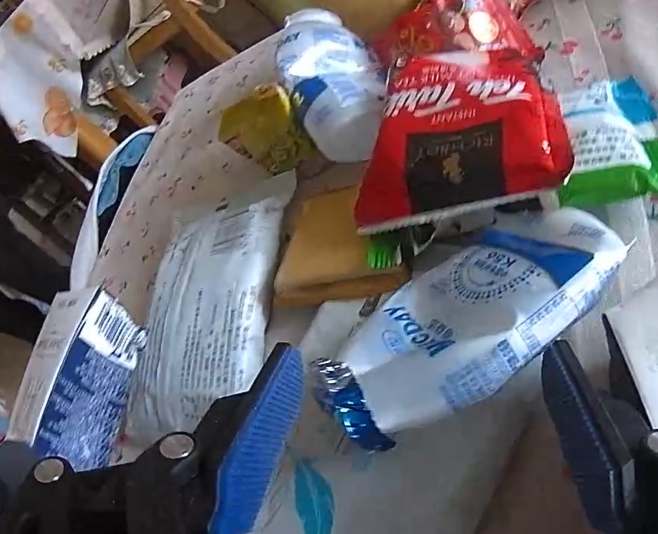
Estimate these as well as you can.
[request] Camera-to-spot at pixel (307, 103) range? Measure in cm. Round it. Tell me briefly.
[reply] About 20cm.
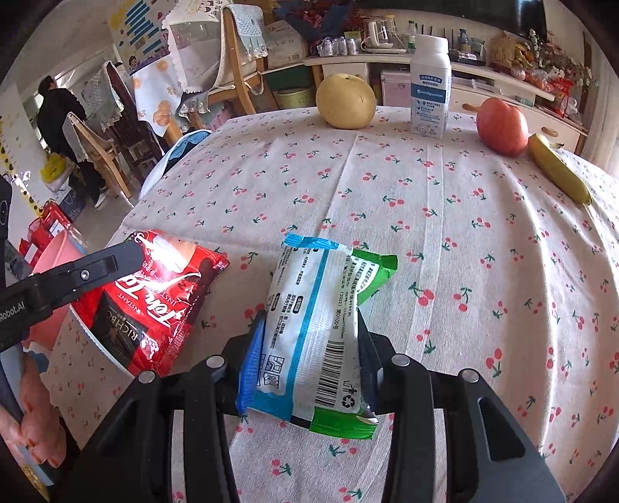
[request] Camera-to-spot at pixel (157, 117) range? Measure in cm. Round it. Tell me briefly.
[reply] About 93cm.
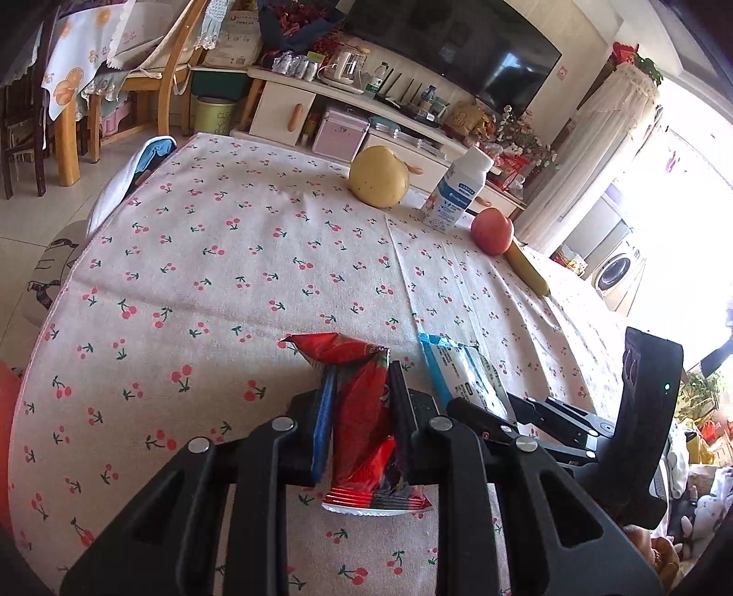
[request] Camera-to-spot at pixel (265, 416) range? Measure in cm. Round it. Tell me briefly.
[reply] About 15cm.
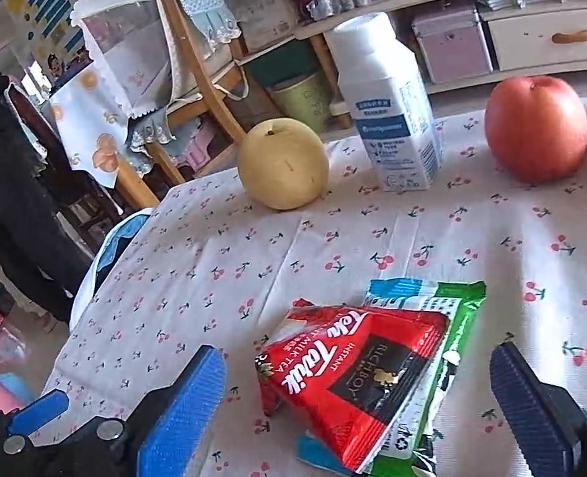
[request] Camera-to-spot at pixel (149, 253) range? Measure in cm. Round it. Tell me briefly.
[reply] About 45cm.
